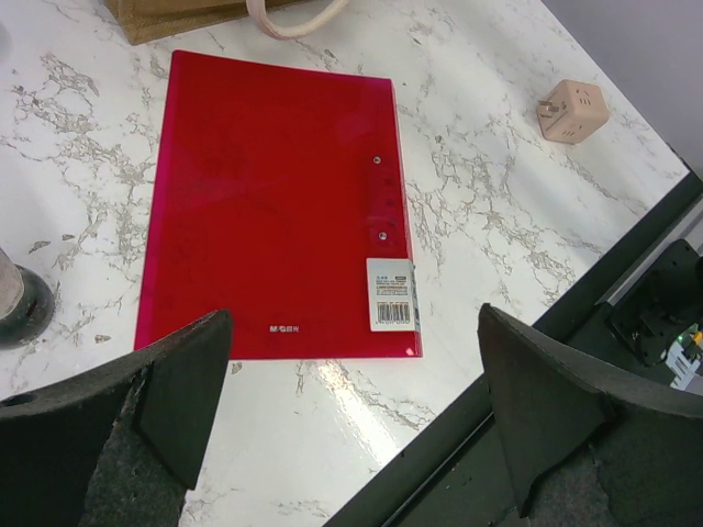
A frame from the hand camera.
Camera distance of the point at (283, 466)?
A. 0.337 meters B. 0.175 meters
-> A
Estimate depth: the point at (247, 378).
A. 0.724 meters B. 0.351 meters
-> B
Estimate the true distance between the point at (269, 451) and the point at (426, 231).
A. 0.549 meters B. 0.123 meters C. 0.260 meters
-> C
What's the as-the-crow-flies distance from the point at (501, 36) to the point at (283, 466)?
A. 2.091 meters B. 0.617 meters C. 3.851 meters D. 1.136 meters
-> B
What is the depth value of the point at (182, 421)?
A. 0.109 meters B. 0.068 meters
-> A
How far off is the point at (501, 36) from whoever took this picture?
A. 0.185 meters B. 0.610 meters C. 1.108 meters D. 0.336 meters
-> B
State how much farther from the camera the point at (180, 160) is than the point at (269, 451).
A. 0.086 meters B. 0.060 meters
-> B
